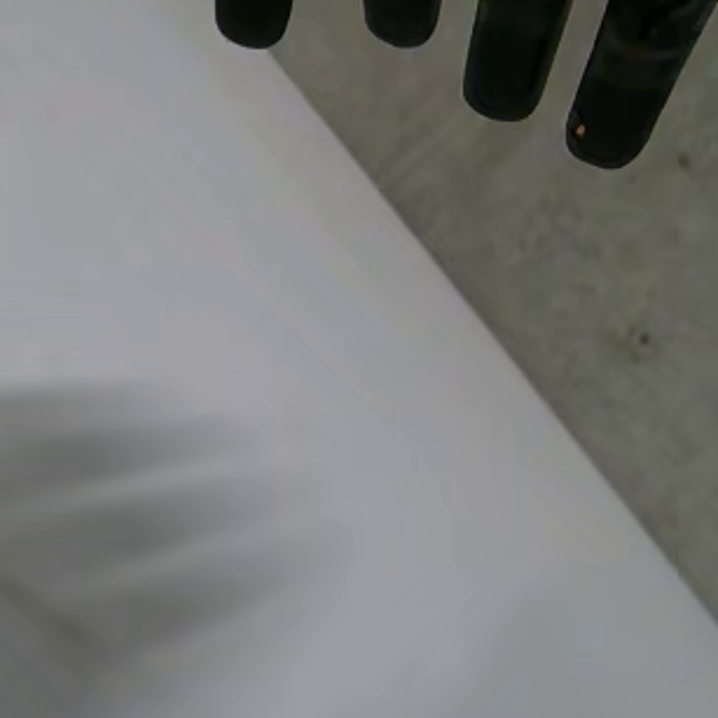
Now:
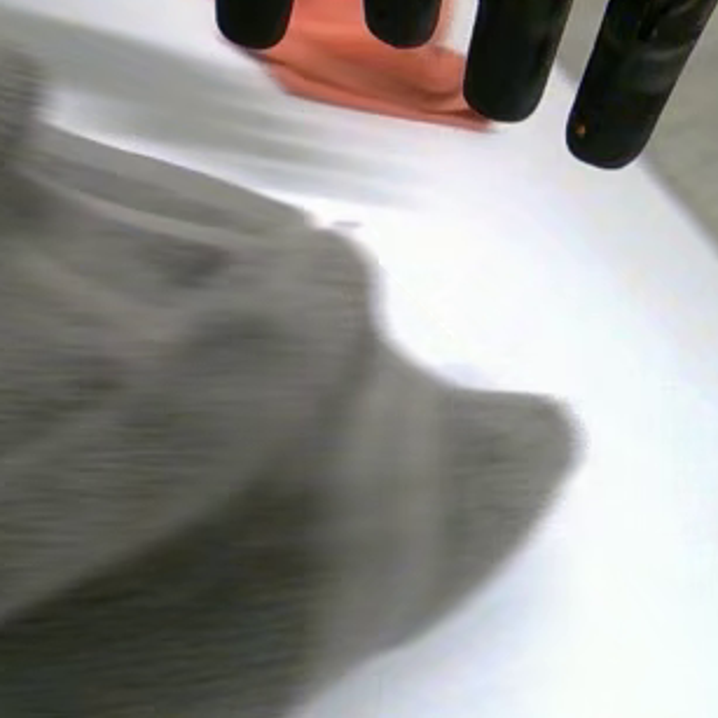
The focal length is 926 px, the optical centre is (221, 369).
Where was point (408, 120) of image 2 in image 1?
out of view
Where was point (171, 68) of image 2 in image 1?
out of view
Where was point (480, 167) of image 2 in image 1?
out of view
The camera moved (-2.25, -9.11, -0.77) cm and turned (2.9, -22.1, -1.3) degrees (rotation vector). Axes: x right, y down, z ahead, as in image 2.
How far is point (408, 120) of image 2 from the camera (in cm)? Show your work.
Match in image 1: out of view, so can't triangulate
Depth by eye: about 55.2 cm
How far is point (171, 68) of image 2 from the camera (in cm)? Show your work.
Match in image 1: out of view, so can't triangulate
Depth by eye: about 46.0 cm
